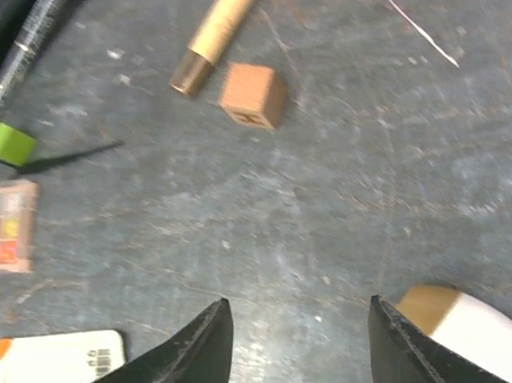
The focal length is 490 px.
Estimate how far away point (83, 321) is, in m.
0.346
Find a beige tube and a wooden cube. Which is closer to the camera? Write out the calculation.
Beige tube: at (185, 78), depth ≈ 34.4 cm
Wooden cube: at (256, 89), depth ≈ 30.5 cm
Depths: 30.5 < 34.4
Closer: wooden cube
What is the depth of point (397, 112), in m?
0.310
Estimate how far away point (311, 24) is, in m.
0.337
